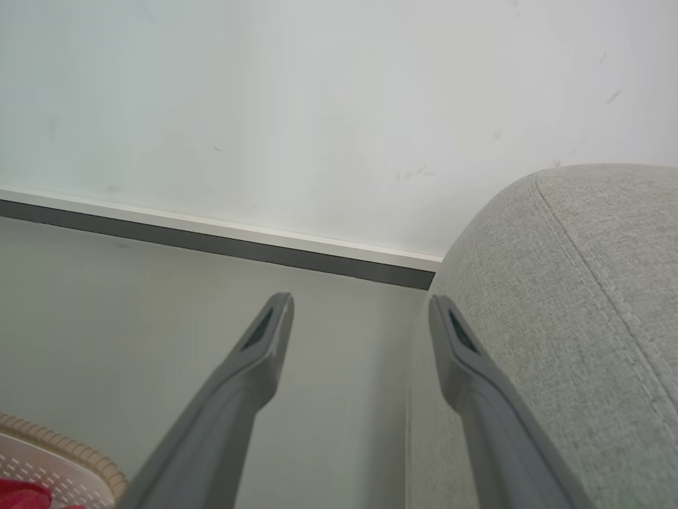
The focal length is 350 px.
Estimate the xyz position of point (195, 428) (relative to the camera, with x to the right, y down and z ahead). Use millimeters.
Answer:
(-27, 33, 63)

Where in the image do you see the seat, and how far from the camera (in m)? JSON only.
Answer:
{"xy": [655, 319], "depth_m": 0.114}

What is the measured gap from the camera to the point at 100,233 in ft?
2.199

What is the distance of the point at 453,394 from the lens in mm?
80

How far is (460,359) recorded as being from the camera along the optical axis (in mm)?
78

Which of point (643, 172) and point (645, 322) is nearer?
point (645, 322)

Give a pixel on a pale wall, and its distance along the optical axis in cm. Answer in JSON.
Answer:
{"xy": [338, 107], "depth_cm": 47.8}

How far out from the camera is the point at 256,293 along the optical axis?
0.582m

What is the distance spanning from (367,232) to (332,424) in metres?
0.306

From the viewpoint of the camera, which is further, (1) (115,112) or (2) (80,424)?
(1) (115,112)

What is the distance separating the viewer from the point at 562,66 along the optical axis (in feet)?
1.304

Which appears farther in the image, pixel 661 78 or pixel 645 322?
pixel 661 78

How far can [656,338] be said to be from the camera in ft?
0.355

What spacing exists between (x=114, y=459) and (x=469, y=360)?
0.440 m

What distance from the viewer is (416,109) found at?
45.9cm

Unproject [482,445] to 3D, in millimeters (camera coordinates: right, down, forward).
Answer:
(28, 38, 63)

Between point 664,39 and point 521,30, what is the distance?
163 millimetres

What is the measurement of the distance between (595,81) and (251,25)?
0.424 meters

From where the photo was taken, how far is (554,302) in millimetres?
148
